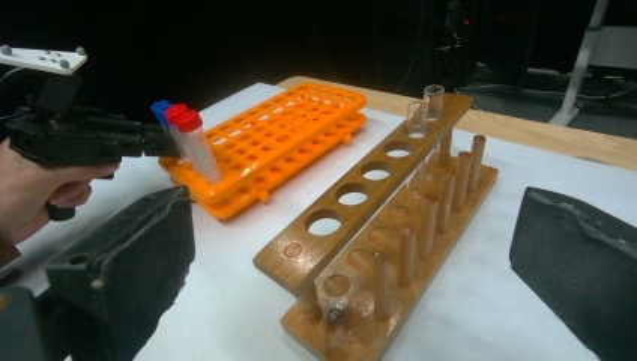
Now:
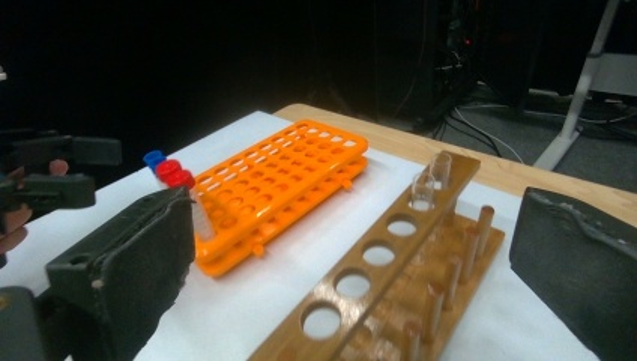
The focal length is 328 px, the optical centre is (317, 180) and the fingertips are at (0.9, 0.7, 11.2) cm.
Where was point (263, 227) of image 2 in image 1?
[267, 176]
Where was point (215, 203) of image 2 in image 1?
[221, 154]
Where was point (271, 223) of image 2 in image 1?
[274, 172]
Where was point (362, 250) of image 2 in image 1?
[361, 171]
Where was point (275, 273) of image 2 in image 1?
[280, 216]
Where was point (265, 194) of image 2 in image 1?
[267, 146]
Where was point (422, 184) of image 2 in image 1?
[416, 116]
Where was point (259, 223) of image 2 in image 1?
[262, 170]
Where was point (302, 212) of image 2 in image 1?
[304, 163]
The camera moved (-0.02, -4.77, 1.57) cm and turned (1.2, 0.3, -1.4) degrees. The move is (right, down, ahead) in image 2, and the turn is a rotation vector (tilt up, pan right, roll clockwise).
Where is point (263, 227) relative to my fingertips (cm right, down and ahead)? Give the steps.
In image 1: (267, 176)
Lens distortion: small
Corrected for the turn = (267, 176) rotated by (-1.2, -0.3, 1.4) degrees = (265, 182)
Shift in y = 182 - 227 = -45 px
Pixels from centre = 182 - 180 = 2 px
Depth = (focal length * move down - pixels from centre * move ahead) / shift = (328 * (-4.77) - 2 * 1.57) / (-45) = (-1564.56 - 3.14) / (-45) = -1567.7 / (-45) = 34.8 cm
Right of the camera ~ -5.8 cm
Down from the camera ~ 5.1 cm
From the fingertips = (right, down, depth) - fingertips = (-5.8, 5.1, 34.8) - (0.9, 0.7, 11.2) = (-6.7, 4.4, 23.6) cm
Between the fingers? no
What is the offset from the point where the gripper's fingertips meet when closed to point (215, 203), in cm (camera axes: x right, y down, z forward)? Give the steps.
In image 1: (221, 154)
Lens distortion: small
Corrected for the turn = (221, 154) rotated by (-1.2, -0.3, 1.4) degrees = (220, 159)
Shift in y = 159 - 203 = -44 px
Pixels from centre = 159 - 180 = -21 px
Depth = (focal length * move down - pixels from centre * move ahead) / shift = (328 * (-4.77) - (-21) * 1.57) / (-44) = (-1564.56 - (-32.97)) / (-44) = -1531.59 / (-44) = 34.8 cm
Right of the camera = (x - centre x) * depth / focal length = (215 - 317) * 34.8 / 328 = -10.8 cm
Down from the camera = (y - centre y) * depth / focal length = (203 - 180) * 34.8 / 328 = 2.4 cm
From the fingertips = (right, down, depth) - fingertips = (-10.8, 2.4, 34.8) - (0.9, 0.7, 11.2) = (-11.7, 1.7, 23.6) cm
Between the fingers? no
